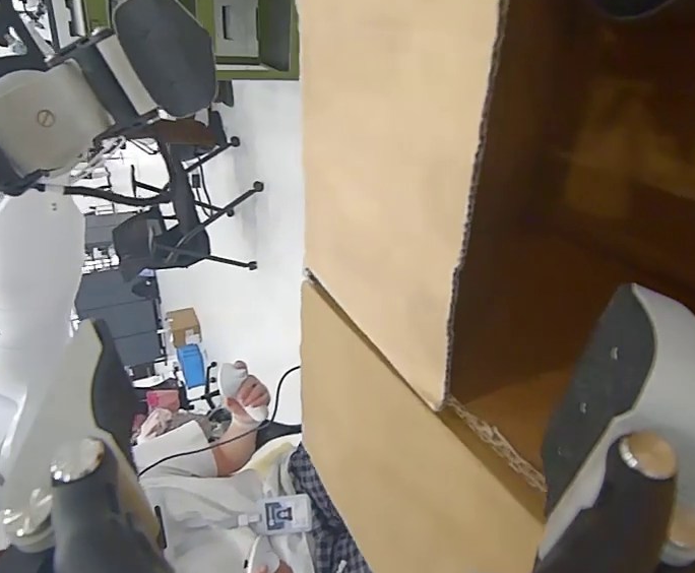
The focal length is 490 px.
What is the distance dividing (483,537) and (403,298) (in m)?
0.081

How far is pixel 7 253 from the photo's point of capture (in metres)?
0.379

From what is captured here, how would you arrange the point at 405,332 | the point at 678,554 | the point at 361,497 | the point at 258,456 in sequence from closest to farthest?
the point at 678,554
the point at 405,332
the point at 361,497
the point at 258,456

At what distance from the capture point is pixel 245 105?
242.8cm

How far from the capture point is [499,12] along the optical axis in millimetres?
99

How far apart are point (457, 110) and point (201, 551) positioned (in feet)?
3.118

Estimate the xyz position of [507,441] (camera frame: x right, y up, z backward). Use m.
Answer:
(0.049, -0.048, -0.147)

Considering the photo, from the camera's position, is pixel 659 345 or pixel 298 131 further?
pixel 298 131

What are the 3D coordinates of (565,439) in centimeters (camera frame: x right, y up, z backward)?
(4.1, -2.9, -8.8)

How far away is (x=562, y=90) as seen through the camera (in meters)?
0.248

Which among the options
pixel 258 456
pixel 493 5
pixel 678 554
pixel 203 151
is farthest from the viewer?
pixel 203 151

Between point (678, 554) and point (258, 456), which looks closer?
point (678, 554)

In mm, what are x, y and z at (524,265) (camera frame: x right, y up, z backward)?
(89, 11, -242)

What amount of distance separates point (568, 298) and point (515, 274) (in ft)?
0.091

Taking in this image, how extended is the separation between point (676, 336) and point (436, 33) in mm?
88

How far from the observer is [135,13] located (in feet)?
0.750

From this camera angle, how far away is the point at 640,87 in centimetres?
22.0

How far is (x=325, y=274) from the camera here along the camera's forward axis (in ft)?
0.724

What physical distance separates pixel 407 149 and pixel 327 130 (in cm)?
5.3

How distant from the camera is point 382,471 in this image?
8.06 inches

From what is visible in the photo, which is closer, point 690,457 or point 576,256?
point 690,457

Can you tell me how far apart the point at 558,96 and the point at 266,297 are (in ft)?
8.446

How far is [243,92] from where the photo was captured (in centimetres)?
241.6
